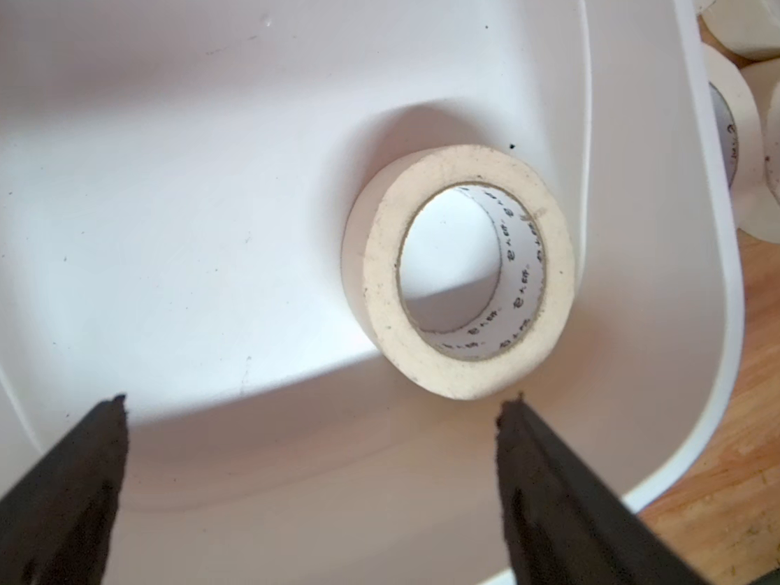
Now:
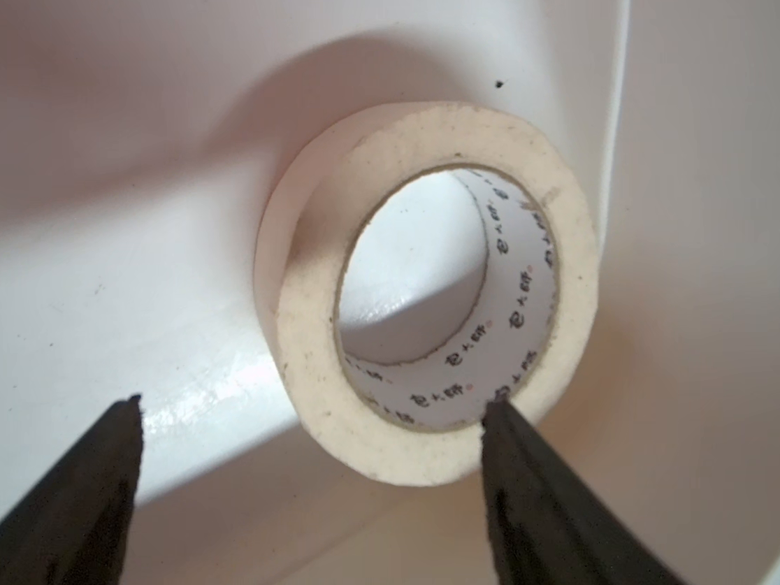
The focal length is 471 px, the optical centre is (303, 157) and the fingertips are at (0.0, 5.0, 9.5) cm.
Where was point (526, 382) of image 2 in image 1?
[522, 338]
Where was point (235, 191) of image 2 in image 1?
[335, 192]
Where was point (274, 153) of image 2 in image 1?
[362, 171]
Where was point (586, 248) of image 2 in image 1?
[565, 252]
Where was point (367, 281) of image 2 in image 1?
[418, 265]
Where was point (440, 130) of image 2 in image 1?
[469, 159]
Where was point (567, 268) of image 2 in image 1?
[552, 264]
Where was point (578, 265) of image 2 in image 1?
[559, 263]
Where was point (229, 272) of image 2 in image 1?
[327, 242]
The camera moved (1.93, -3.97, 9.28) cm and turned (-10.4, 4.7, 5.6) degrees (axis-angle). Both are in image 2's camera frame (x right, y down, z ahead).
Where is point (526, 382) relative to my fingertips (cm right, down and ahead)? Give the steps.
In image 1: (522, 338)
Lens distortion: small
Without the rotation = (522, 338) rotated by (10.4, -4.7, -5.6) degrees = (479, 223)
Parallax in y = 223 - 382 = -159 px
Pixels from centre = 223 - 157 = 66 px
Depth = (focal length · move down - pixels from centre · move ahead) / parallax = (471 · (-3.97) - 66 · 9.28) / (-159) = (-1869.87 - 612.48) / (-159) = -2482.35 / (-159) = 15.6 cm
Right of the camera ≈ 7.4 cm
Down from the camera ≈ 7.0 cm
From the fingertips = (right, down, depth) - fingertips = (7.4, 7.0, 15.6) - (0.0, 5.0, 9.5) = (7.4, 2.0, 6.1) cm
Between the fingers? no
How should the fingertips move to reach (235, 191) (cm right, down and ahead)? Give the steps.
In image 1: (335, 192)
Lens distortion: small
Without the rotation = (335, 192) rotated by (10.4, -4.7, -5.6) degrees = (295, 105)
Parallax in y = 105 - 191 = -86 px
Pixels from centre = 105 - 157 = -52 px
Depth = (focal length · move down - pixels from centre · move ahead) / parallax = (471 · (-3.97) - (-52) · 9.28) / (-86) = (-1869.87 - (-482.56)) / (-86) = -1387.31 / (-86) = 16.1 cm
Right of the camera = (x - centre x) · depth / focal length = (235 - 303) · 16.1 / 471 = -2.3 cm
Down from the camera = (y - centre y) · depth / focal length = (191 - 157) · 16.1 / 471 = 1.2 cm
From the fingertips = (right, down, depth) - fingertips = (-2.3, 1.2, 16.1) - (0.0, 5.0, 9.5) = (-2.3, -3.8, 6.6) cm
Between the fingers? no
